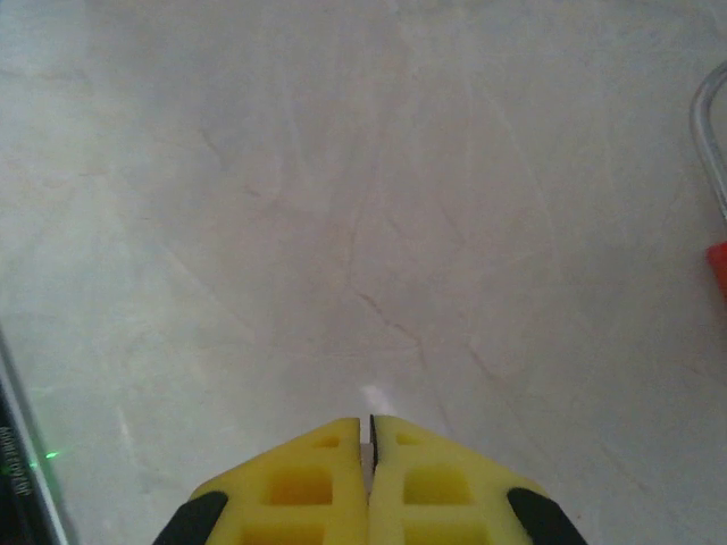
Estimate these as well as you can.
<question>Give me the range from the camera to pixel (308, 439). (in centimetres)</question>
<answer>7.9 cm</answer>
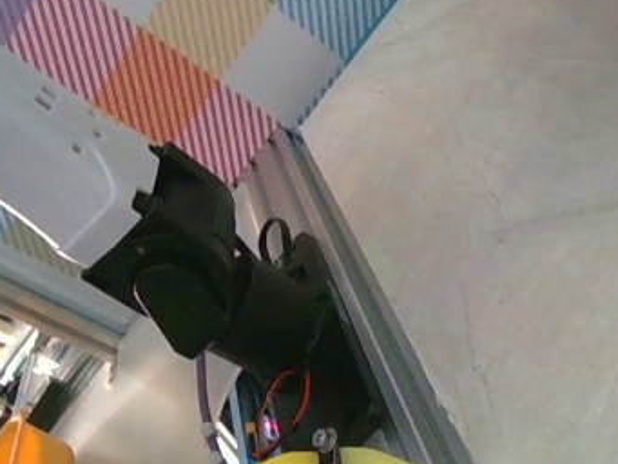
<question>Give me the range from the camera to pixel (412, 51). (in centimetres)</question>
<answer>54.8 cm</answer>
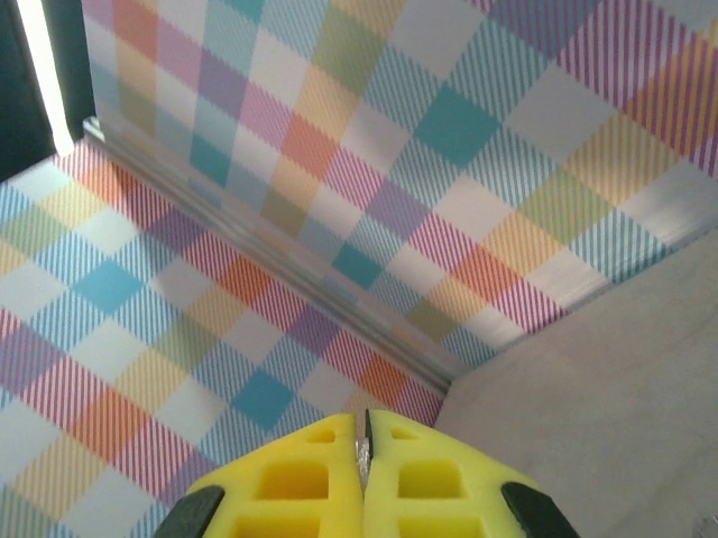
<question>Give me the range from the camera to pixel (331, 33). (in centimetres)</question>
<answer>57.6 cm</answer>
